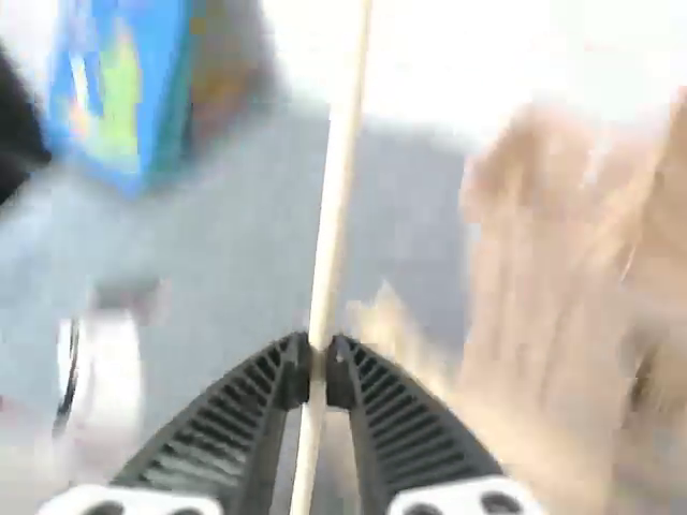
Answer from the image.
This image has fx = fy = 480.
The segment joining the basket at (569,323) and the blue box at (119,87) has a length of 514 mm.
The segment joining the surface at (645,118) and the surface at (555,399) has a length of 237 mm.
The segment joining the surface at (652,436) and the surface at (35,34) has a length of 834 mm.
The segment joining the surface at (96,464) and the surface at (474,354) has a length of 277 mm.
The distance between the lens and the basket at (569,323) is 217 mm.
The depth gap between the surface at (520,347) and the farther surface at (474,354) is 43 mm.
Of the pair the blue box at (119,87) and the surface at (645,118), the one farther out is the blue box at (119,87).
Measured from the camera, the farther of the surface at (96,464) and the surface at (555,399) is the surface at (96,464).
